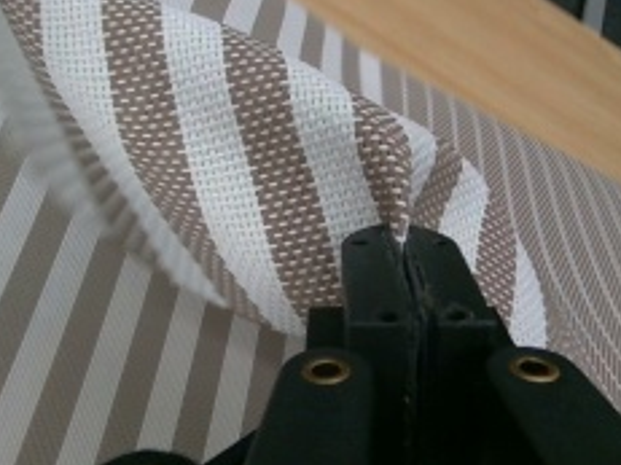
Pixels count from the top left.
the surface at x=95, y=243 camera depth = 23 centimetres
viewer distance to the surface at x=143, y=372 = 21 centimetres
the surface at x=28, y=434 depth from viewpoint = 19 centimetres
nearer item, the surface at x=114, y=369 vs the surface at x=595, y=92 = the surface at x=114, y=369
